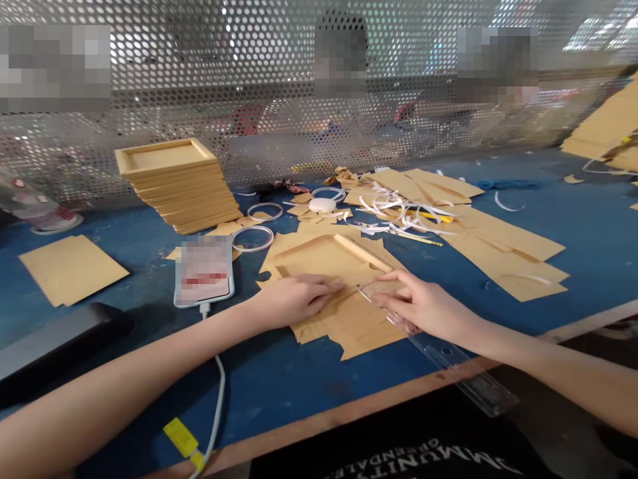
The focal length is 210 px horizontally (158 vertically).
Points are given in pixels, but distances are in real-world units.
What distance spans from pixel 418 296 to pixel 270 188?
1.593 ft

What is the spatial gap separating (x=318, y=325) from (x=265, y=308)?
0.09m

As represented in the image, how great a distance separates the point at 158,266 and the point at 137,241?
124 mm

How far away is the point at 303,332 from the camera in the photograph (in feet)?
0.88

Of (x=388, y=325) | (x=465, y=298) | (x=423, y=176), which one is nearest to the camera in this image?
(x=388, y=325)

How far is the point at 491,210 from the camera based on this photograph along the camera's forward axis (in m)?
0.52

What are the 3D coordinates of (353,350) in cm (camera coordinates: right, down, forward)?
(4.2, 17.9, 25.3)

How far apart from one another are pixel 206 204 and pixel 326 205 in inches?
9.98

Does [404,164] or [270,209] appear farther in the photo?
[404,164]

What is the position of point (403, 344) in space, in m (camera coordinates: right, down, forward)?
(0.104, 0.173, 0.261)

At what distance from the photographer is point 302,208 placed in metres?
0.50

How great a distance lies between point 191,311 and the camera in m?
0.29

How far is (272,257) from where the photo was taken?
36.8cm

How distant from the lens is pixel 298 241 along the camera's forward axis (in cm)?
40.4

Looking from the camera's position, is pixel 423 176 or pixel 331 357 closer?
pixel 331 357

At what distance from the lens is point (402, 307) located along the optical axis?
0.27m

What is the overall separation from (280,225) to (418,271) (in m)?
0.29

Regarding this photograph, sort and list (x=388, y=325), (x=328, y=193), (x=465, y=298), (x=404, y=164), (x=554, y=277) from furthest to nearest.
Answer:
(x=404, y=164) > (x=328, y=193) > (x=554, y=277) > (x=465, y=298) > (x=388, y=325)

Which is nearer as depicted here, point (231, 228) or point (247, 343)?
point (247, 343)

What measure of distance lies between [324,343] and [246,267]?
200mm

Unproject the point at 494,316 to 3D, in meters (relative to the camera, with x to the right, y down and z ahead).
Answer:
(0.242, 0.142, 0.300)

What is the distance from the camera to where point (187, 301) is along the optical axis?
0.980 feet

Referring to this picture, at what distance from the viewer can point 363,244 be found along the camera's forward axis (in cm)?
40.5
